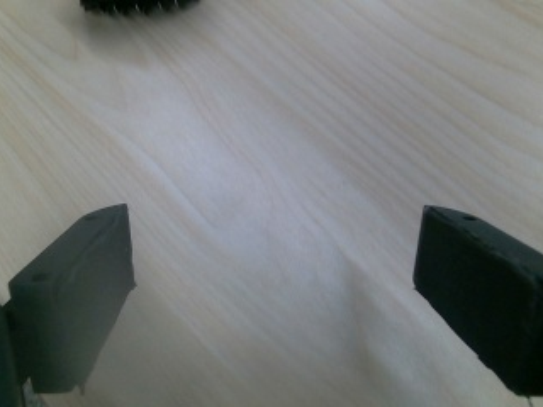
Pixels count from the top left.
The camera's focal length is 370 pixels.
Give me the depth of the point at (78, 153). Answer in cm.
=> 15.3cm.
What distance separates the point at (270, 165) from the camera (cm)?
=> 15.3cm.
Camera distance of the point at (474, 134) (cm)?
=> 15.9cm.
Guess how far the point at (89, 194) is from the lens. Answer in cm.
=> 14.6cm.
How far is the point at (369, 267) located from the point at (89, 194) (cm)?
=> 11.4cm.
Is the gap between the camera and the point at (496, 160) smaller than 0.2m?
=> Yes.
